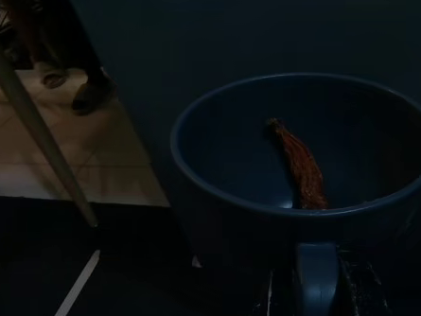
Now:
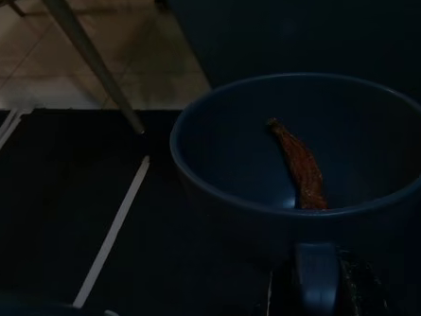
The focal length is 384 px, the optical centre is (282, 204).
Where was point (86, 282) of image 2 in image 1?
out of view
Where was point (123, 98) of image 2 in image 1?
[78, 189]
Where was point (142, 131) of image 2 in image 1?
[95, 225]
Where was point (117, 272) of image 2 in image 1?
out of view
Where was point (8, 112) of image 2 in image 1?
out of view
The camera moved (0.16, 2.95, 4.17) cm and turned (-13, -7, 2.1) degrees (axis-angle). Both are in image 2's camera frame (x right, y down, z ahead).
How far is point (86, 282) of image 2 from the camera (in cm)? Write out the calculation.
Match in image 1: out of view, so can't triangulate
Depth ≈ 94.0 cm
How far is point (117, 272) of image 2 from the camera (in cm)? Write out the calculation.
Match in image 1: out of view, so can't triangulate
Depth ≈ 92.7 cm
